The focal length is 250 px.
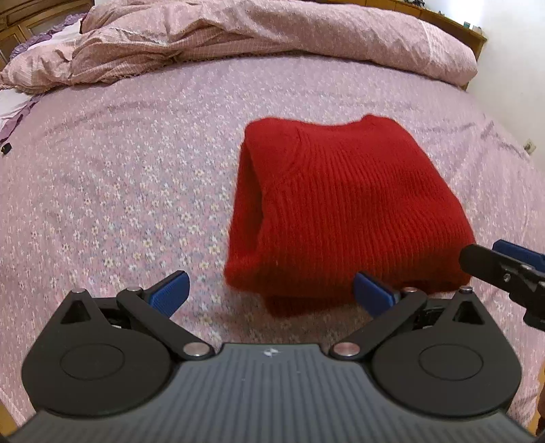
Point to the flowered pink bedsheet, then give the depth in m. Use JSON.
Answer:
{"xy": [120, 204], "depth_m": 0.257}

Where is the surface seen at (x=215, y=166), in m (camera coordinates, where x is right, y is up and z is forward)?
(-0.070, 0.060, 0.306)

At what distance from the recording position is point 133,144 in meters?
0.327

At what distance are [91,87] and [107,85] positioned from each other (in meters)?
0.066

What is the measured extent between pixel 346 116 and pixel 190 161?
0.280 metres

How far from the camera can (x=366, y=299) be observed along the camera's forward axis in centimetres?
12.0

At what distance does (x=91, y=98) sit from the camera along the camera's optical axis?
17.54 inches

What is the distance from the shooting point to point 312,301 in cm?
20.8

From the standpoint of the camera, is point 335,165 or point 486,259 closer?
point 486,259

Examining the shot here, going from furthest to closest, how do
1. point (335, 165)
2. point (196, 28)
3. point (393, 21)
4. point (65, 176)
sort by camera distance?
point (393, 21), point (196, 28), point (65, 176), point (335, 165)

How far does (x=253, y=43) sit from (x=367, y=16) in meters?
0.381

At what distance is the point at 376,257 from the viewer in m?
0.147

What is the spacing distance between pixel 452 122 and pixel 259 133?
0.515 metres

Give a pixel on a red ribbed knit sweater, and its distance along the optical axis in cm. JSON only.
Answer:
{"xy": [340, 211], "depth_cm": 15.8}

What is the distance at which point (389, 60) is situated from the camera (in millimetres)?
614

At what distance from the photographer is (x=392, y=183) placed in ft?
0.589

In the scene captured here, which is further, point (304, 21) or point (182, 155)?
point (304, 21)

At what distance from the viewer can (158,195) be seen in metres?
0.270

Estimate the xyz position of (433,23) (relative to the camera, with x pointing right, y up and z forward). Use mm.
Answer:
(1338, 1595, 1341)
